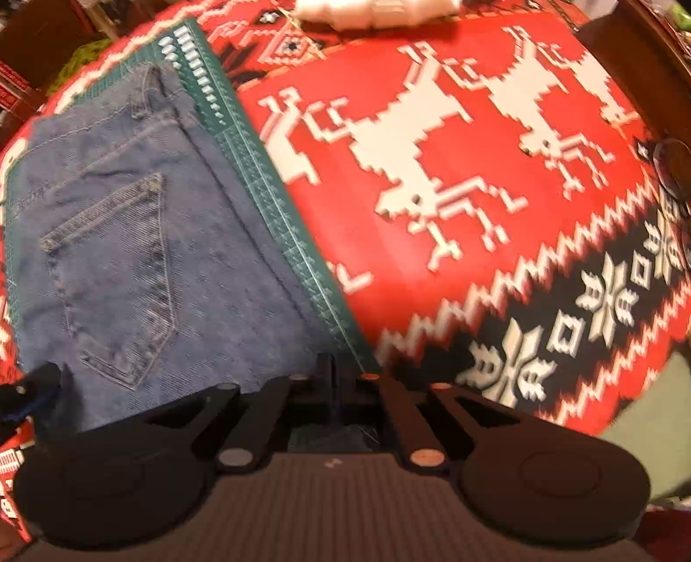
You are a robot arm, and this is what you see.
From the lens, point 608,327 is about 6.5 inches away.
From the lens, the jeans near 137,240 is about 6.6 inches away.
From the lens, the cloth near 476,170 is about 7.2 inches away.
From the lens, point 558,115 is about 7.3 inches away.
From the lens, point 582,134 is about 7.2 inches away.
